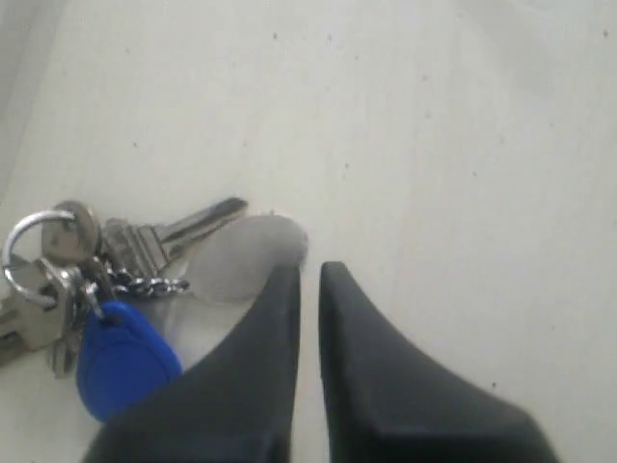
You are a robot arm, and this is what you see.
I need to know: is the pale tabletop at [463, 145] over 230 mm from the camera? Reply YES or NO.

NO

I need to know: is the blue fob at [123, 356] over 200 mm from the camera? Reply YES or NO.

NO

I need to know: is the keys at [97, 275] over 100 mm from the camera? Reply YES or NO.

YES

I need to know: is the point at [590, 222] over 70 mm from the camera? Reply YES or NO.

YES

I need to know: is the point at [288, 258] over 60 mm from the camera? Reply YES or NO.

YES

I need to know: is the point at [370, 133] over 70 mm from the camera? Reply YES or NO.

YES

